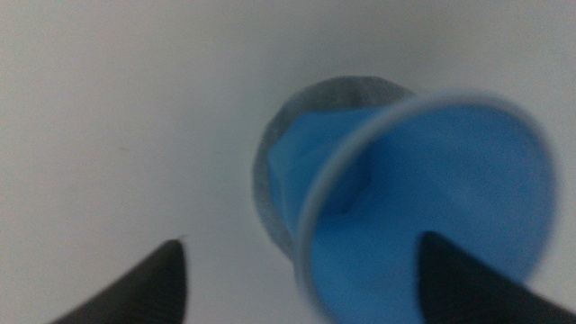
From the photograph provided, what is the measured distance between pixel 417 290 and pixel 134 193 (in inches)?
4.74

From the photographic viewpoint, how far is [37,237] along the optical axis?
0.17m

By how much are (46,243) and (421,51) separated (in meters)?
0.18

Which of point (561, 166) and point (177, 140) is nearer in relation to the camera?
point (177, 140)

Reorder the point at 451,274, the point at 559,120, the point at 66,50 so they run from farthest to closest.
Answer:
the point at 559,120
the point at 66,50
the point at 451,274

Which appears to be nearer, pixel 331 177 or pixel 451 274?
pixel 451 274

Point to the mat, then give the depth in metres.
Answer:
[346,90], 0.183 metres

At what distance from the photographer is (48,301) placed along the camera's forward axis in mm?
174

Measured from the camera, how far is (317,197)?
18.4 centimetres

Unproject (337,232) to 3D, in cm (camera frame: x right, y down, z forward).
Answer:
(2.1, 3.2, 19.0)

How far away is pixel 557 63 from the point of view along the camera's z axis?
0.631ft

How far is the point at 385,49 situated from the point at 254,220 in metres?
0.10

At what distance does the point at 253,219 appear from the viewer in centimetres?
18.1

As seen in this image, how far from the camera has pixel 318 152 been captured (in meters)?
0.18

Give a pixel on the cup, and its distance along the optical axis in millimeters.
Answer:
[423,181], 191 millimeters

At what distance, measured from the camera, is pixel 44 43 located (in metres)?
0.17

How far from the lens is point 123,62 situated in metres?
0.17

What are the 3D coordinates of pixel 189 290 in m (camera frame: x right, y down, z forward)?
(-0.045, 0.056, 0.180)

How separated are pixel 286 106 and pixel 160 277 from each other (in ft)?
0.34
